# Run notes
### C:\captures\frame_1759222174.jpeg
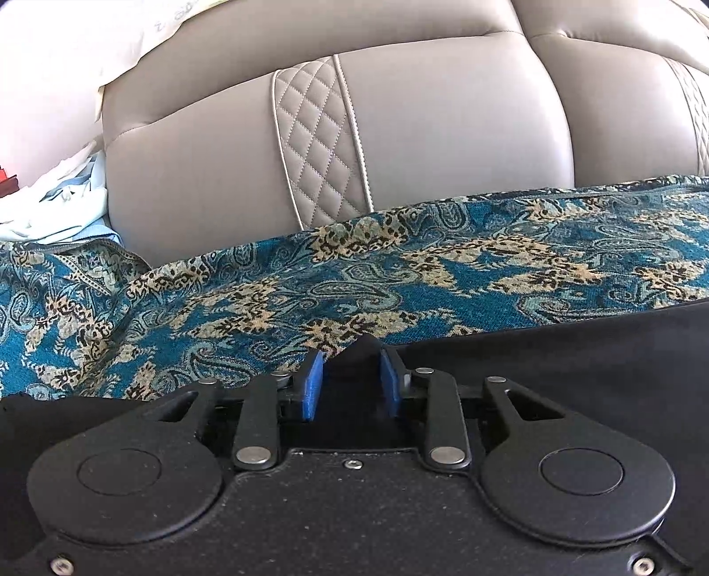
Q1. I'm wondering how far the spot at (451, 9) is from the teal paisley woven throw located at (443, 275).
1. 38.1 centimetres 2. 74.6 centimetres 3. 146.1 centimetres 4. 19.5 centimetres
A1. 1. 38.1 centimetres

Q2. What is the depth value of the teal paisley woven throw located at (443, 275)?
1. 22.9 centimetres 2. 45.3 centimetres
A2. 1. 22.9 centimetres

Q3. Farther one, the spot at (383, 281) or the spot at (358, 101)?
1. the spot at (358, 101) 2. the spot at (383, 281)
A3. 1. the spot at (358, 101)

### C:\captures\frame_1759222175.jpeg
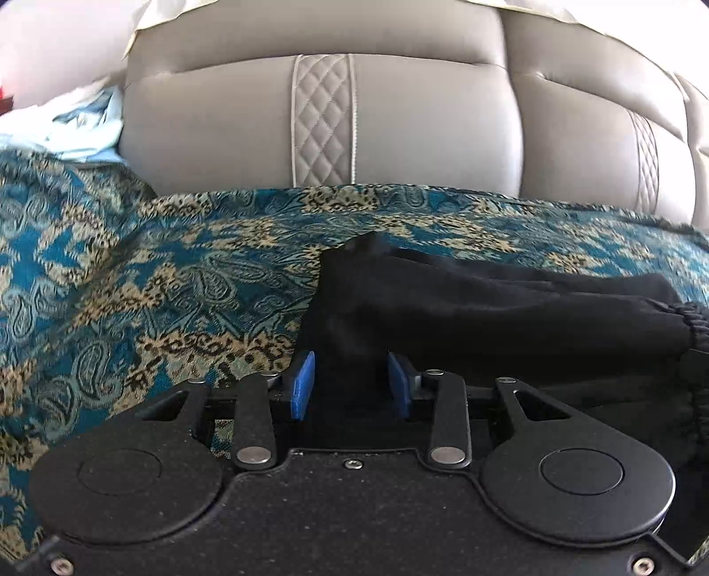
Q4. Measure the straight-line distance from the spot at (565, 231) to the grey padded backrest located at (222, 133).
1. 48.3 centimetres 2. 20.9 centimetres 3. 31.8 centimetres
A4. 1. 48.3 centimetres

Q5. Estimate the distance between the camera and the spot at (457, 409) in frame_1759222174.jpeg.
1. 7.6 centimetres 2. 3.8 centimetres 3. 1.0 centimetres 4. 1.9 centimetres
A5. 1. 7.6 centimetres

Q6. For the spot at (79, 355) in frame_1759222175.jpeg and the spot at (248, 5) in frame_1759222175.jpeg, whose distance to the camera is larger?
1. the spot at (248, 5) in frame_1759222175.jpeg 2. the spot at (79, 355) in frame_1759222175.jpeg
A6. 1. the spot at (248, 5) in frame_1759222175.jpeg

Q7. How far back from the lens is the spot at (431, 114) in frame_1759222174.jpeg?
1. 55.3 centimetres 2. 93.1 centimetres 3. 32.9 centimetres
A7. 3. 32.9 centimetres

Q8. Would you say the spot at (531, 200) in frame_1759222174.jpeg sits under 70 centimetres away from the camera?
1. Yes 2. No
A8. 1. Yes

